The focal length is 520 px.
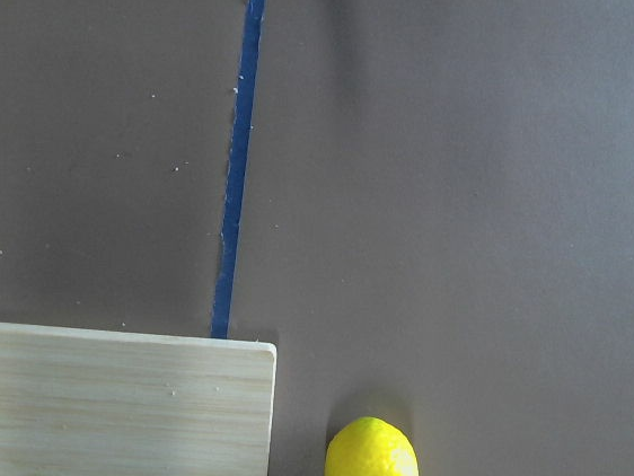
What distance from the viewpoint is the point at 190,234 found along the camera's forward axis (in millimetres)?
307

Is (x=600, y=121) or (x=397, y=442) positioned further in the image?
(x=600, y=121)

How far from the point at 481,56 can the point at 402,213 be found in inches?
4.07

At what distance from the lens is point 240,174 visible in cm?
30.5

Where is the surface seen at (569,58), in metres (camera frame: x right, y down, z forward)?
(0.150, -0.107, 0.307)

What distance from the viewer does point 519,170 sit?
311mm

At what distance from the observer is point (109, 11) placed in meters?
0.296

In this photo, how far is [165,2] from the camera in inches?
11.70

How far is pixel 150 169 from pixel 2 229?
0.092 m

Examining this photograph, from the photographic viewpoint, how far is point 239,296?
310 mm

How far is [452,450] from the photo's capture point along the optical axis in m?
0.321

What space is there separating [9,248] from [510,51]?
31.5 centimetres

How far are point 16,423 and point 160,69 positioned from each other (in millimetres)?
217

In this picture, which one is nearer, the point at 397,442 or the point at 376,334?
the point at 397,442

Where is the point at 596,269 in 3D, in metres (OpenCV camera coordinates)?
(0.171, 0.019, 0.317)

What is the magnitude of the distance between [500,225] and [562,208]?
0.040m

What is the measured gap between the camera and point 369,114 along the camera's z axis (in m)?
0.305

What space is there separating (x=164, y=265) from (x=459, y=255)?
17.6 cm

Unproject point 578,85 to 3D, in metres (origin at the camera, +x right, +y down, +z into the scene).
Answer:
(0.156, -0.092, 0.309)

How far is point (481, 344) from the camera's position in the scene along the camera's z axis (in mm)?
318
